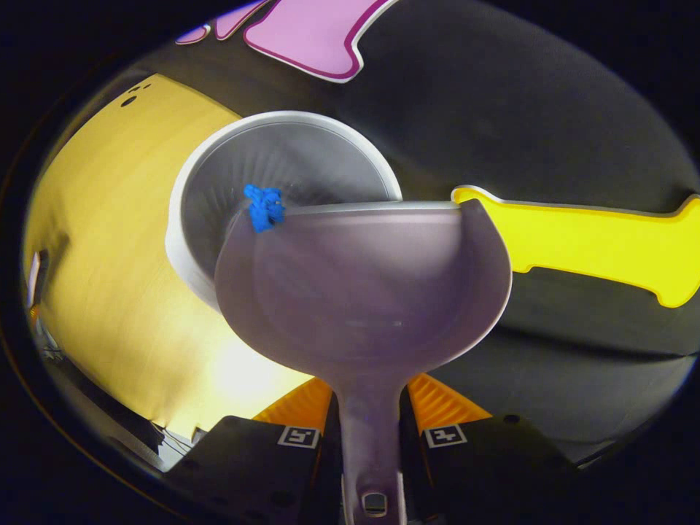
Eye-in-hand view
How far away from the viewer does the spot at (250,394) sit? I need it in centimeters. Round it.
33 cm
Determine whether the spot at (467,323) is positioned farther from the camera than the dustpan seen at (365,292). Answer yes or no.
no
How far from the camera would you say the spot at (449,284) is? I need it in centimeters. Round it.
17 cm
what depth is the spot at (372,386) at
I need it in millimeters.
100 mm
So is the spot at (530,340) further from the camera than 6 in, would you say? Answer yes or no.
yes
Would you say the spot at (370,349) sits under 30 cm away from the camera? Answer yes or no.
yes
